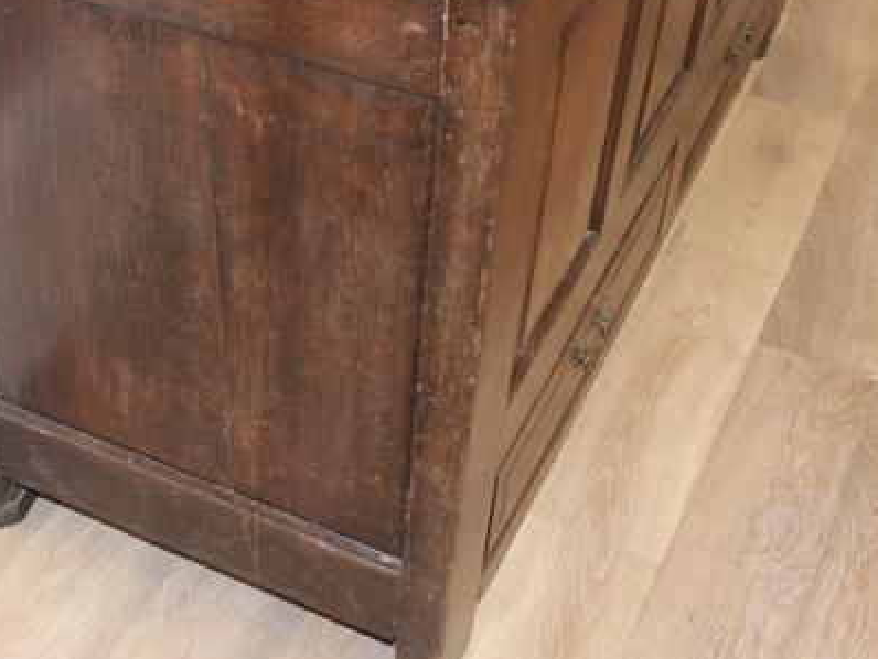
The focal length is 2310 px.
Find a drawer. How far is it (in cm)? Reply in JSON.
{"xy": [572, 371], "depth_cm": 239.0}
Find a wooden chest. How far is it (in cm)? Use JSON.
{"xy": [314, 122], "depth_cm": 187.8}
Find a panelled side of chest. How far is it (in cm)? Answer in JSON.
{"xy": [170, 214], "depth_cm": 201.9}
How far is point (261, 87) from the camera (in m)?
1.880
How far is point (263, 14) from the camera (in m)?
1.828
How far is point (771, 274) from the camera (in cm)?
281.9
